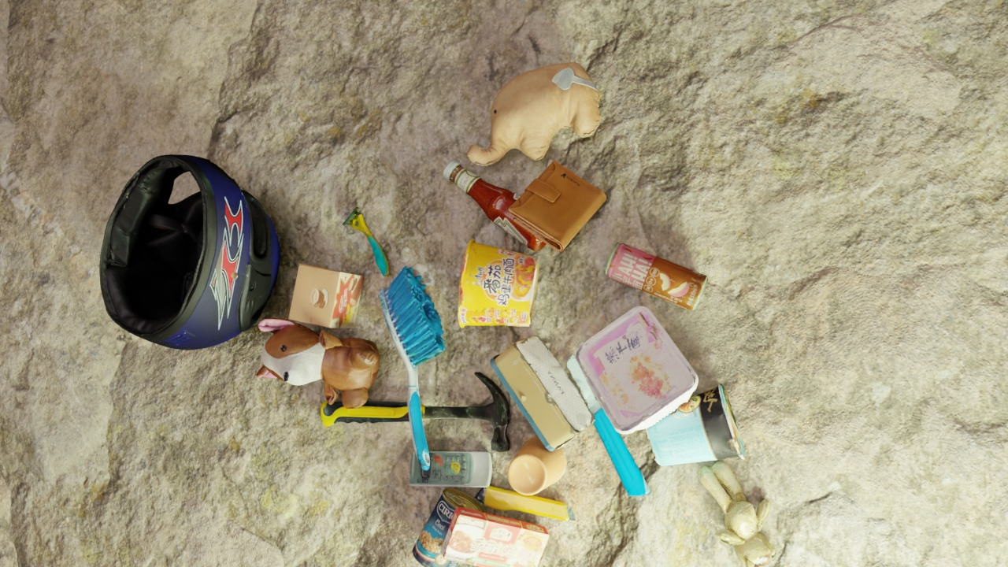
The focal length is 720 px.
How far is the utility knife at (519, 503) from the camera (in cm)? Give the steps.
Opposite edges: (477, 494), (573, 514)
Actual size parallel to the image plane: about 15.5 cm
Apparent size = sqrt((573 - 477)^2 + (514 - 494)^2) = 98 px
Depth = focal length * actual size / apparent size = 720 * 15.5 / 98 = 113.9 cm
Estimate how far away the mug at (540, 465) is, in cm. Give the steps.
Opposite edges: (561, 448), (532, 495)
Actual size parallel to the image plane: about 8.3 cm
Apparent size = sqrt((561 - 532)^2 + (495 - 448)^2) = 55 px
Depth = focal length * actual size / apparent size = 720 * 8.3 / 55 = 108.7 cm
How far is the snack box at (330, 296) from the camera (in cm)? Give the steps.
Opposite edges: (293, 291), (358, 303)
Actual size parallel to the image plane: about 10.9 cm
Apparent size = sqrt((358 - 293)^2 + (303 - 291)^2) = 66 px
Depth = focal length * actual size / apparent size = 720 * 10.9 / 66 = 118.9 cm
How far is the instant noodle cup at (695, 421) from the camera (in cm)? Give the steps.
Opposite edges: (651, 447), (734, 420)
Actual size parallel to the image plane: about 12.7 cm
Apparent size = sqrt((734 - 651)^2 + (447 - 420)^2) = 87 px
Depth = focal length * actual size / apparent size = 720 * 12.7 / 87 = 105.1 cm
